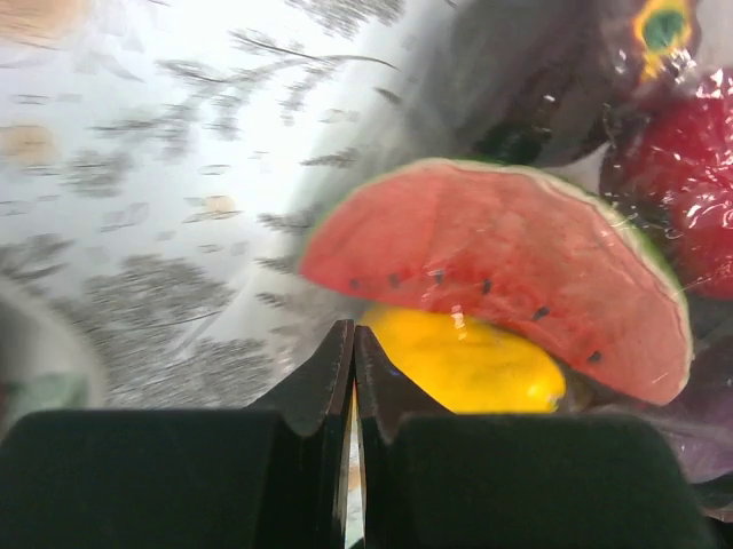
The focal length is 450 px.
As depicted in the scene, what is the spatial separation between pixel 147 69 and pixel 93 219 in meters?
0.058

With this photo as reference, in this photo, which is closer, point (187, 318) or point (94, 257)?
point (94, 257)

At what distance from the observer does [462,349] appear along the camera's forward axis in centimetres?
17.2

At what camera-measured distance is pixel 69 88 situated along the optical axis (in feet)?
0.483

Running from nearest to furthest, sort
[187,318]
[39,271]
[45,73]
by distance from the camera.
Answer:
[45,73] → [39,271] → [187,318]

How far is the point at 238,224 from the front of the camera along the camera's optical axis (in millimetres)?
188

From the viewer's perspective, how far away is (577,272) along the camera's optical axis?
0.153 metres

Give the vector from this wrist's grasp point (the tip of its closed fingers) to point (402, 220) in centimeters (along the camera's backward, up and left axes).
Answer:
(-1.7, 4.0, -1.8)

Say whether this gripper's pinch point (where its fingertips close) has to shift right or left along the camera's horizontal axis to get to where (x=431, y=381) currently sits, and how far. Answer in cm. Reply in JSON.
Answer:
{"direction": "right", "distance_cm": 2.9}

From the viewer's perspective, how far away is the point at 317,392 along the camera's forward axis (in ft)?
0.286

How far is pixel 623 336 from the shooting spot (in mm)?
156

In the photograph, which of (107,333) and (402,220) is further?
(107,333)

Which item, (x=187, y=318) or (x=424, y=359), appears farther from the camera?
(x=187, y=318)

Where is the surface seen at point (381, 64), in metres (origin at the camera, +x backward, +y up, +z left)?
(-0.181, 0.087, -0.010)

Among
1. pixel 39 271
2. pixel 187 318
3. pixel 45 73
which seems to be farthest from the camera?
pixel 187 318

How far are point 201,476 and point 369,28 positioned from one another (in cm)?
18.1

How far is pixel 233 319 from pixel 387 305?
73mm

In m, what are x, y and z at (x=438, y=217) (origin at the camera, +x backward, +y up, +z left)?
(-0.162, 0.022, -0.029)

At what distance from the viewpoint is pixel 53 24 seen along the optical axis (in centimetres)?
13.9

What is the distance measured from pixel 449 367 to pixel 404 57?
0.414 ft

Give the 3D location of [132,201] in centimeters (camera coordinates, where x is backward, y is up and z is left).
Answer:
(-16.9, 2.9, 8.5)

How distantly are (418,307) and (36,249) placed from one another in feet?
0.477

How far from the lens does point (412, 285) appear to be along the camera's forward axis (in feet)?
0.572

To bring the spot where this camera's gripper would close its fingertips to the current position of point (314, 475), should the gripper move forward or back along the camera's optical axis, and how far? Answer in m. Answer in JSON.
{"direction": "back", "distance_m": 0.099}

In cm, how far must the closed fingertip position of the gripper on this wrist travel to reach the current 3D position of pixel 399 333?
3.5

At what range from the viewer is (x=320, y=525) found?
6.2 centimetres
